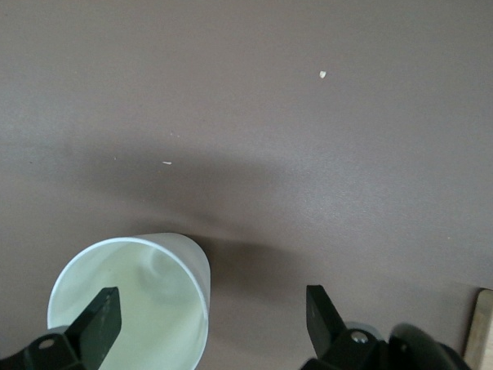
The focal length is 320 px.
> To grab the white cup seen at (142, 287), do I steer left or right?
Left
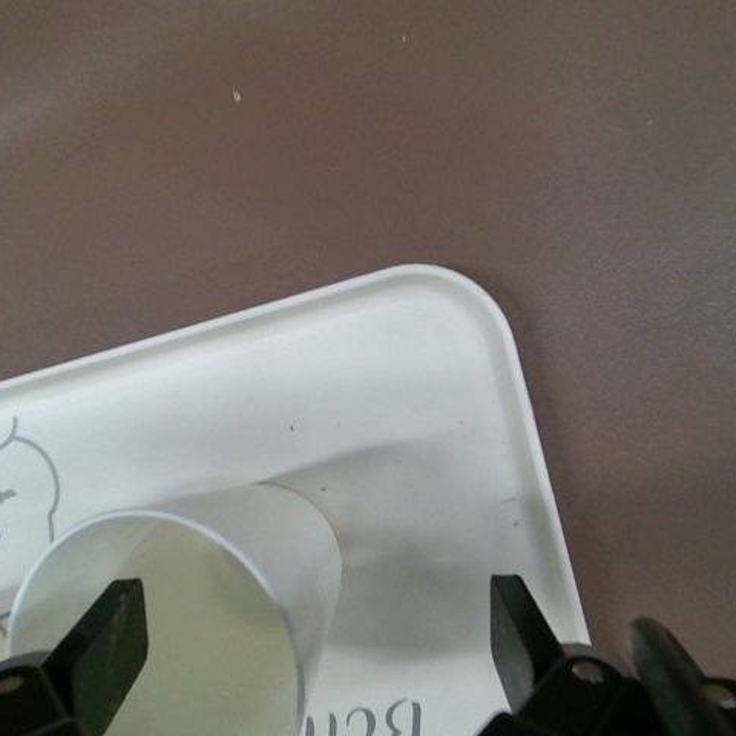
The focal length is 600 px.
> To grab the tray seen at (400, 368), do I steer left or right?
Right
